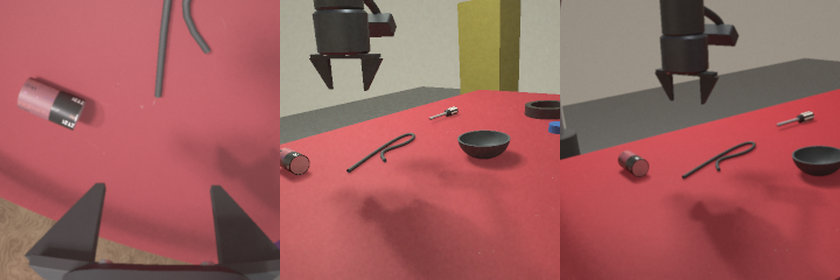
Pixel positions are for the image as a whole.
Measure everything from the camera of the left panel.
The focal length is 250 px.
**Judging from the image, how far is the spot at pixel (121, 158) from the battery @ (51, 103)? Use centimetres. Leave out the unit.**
11.2

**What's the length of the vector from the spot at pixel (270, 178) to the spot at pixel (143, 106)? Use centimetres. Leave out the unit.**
18.7

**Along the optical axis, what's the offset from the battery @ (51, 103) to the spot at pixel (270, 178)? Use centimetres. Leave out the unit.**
6.9

